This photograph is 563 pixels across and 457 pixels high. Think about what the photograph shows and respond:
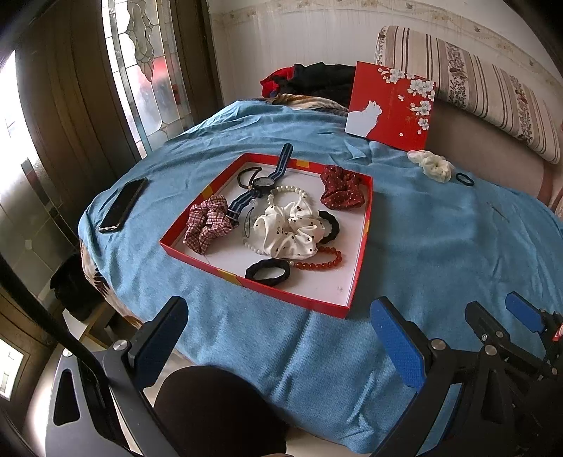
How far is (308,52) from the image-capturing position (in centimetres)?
72.7

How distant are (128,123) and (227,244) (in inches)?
33.91

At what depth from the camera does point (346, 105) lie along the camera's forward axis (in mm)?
639

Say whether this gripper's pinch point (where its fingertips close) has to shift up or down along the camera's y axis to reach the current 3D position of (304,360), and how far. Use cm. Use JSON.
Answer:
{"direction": "down", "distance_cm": 9.4}

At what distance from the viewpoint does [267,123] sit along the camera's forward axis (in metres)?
0.619

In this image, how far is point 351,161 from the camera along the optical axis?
1.455 ft

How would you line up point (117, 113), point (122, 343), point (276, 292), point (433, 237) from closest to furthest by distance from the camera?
point (122, 343), point (276, 292), point (433, 237), point (117, 113)

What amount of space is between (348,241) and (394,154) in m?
0.353

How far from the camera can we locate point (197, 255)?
0.289m

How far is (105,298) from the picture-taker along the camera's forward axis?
15.12 inches

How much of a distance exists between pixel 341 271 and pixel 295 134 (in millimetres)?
442

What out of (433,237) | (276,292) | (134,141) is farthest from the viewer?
(134,141)

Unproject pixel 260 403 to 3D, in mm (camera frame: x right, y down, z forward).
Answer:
(-19, 170, 168)

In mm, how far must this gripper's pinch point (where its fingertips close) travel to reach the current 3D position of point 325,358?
121

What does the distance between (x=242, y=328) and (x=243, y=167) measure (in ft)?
1.057

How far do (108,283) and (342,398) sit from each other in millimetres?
390

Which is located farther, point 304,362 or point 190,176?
point 190,176

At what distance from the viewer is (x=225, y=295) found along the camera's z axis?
0.250 m

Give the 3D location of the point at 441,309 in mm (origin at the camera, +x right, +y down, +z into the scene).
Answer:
(208, 97, 210)

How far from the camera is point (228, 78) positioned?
966 mm

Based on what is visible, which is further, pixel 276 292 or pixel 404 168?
pixel 404 168

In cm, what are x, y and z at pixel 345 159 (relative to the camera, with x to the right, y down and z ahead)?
(14.8, -17.1, 45.3)

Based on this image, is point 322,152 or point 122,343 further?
point 322,152

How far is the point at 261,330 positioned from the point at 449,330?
235 mm

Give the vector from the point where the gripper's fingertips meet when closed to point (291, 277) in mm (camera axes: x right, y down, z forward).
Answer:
(14, 17, 129)

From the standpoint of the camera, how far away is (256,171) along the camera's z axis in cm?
39.6

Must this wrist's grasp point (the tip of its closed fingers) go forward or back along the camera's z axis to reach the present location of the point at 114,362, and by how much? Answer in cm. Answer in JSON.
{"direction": "back", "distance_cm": 8.1}
